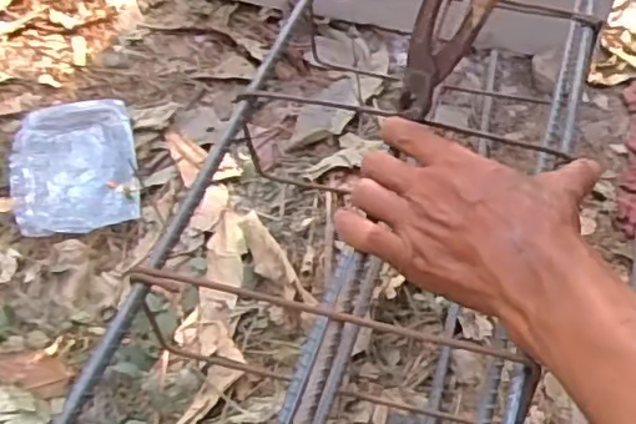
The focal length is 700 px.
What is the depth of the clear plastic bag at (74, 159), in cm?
81.4
